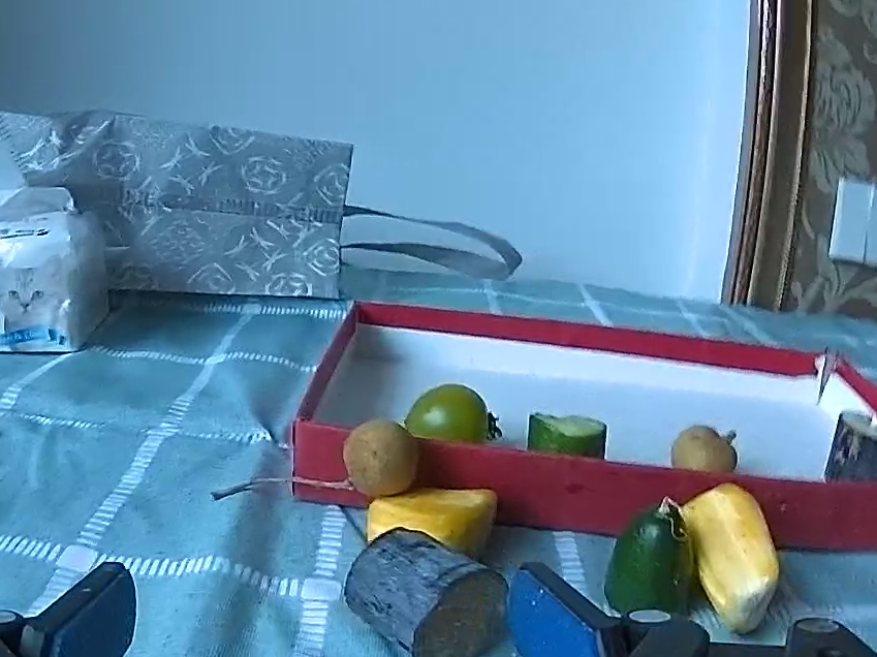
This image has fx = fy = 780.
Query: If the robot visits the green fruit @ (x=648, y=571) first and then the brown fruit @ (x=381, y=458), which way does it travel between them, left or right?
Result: Left
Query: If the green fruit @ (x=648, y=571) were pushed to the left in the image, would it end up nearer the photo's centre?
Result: Yes
